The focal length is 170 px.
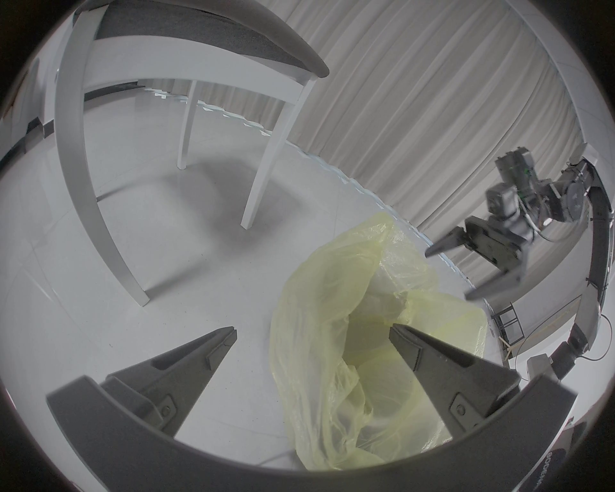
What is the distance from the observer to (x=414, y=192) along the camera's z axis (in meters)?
1.244

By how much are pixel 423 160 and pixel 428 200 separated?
0.357 metres

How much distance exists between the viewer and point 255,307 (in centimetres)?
35.9

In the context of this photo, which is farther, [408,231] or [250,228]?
[408,231]

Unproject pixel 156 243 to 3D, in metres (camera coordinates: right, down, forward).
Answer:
(-0.368, -0.011, 0.314)

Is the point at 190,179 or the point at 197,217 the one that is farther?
the point at 190,179

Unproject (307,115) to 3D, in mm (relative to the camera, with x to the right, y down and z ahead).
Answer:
(-4, -999, 1053)

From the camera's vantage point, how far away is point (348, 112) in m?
0.996

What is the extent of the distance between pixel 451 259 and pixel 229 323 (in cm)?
214.2

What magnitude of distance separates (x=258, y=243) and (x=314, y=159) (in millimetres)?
1065

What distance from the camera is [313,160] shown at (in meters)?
1.210

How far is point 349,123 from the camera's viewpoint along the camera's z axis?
3.371 feet

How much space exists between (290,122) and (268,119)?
114.1 centimetres

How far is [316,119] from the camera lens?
41.18 inches

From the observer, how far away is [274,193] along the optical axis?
0.671 m

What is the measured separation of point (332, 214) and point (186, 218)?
2.000ft

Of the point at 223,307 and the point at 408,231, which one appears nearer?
the point at 223,307

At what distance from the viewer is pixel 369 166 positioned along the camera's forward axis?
121.0cm

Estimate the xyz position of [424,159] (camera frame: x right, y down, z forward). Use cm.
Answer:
(92.1, -69.7, 104.6)

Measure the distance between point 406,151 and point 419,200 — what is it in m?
0.451

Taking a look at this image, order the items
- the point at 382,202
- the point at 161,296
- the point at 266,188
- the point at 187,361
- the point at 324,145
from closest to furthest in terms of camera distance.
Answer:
the point at 187,361 → the point at 161,296 → the point at 266,188 → the point at 324,145 → the point at 382,202

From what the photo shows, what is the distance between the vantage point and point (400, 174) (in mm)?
1190

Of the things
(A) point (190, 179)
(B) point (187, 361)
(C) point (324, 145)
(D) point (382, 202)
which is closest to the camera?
(B) point (187, 361)
